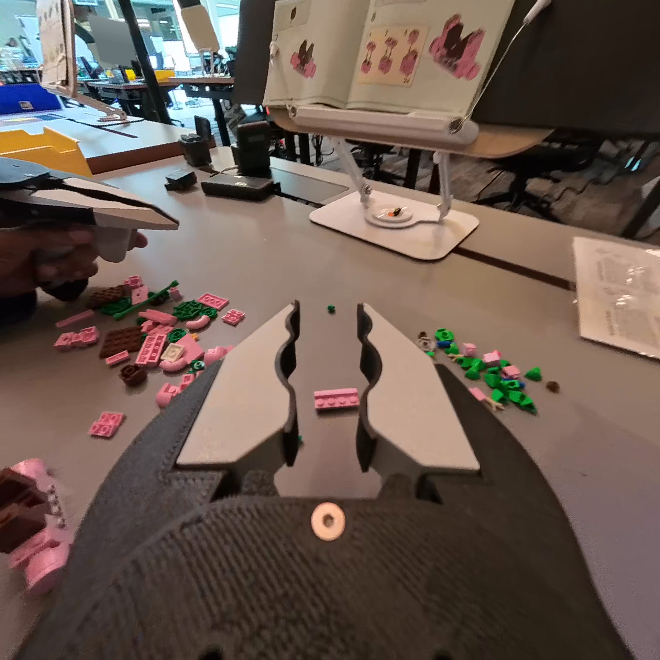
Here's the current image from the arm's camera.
Looking through the camera, the pink one-by-four plate near <336, 398> is about 0.20 metres away.
Going straight from the spot at pixel <532, 233> to the pink one-by-four plate near <336, 398> covers 0.39 metres.
The vector from the open instruction booklet near <375, 53> to the spot at pixel <379, 0> has a length of 0.04 metres.
In camera coordinates, the open instruction booklet near <375, 53> has a depth of 0.27 metres.
